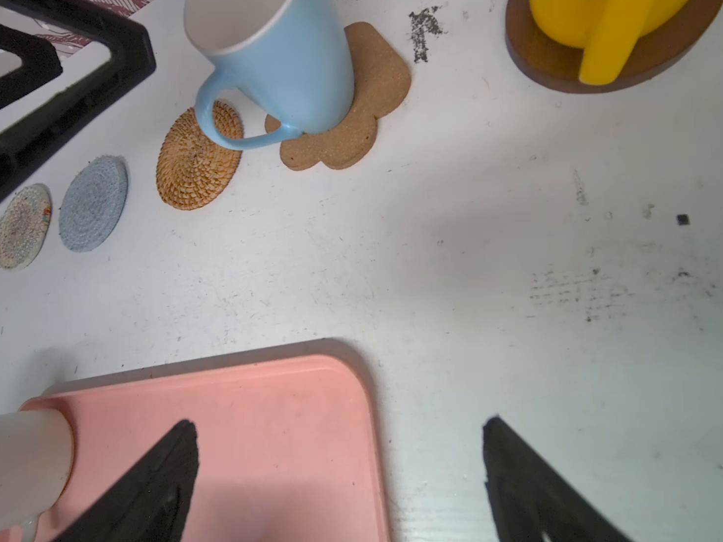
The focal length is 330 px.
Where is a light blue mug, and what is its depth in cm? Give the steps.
Position in the image: (290, 70)
Endpoints: (204, 55), (345, 37)
Size in the image = sqrt((345 - 204)^2 + (55 - 37)^2) = 142 px
Actual size: about 8.8 cm
Distance from the camera = focal length * actual size / size in the image = 330 * 8.8 / 142 = 20.5 cm
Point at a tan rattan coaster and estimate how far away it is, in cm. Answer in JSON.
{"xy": [198, 165], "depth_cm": 32.2}
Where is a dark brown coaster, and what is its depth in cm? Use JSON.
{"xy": [546, 60], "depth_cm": 20.8}
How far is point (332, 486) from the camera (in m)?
0.211
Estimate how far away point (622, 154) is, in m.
0.191
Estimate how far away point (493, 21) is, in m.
0.240
